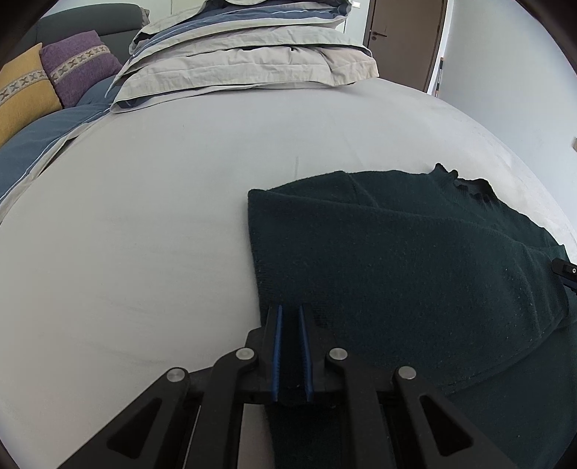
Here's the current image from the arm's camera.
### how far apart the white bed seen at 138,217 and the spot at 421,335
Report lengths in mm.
The distance is about 220 mm.

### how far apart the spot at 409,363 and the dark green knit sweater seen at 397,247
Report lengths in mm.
The distance is about 74 mm.

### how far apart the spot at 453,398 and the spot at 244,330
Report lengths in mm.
The distance is about 128 mm.

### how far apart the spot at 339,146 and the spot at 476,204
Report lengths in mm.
The distance is about 183 mm.

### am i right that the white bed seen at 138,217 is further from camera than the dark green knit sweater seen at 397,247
Yes

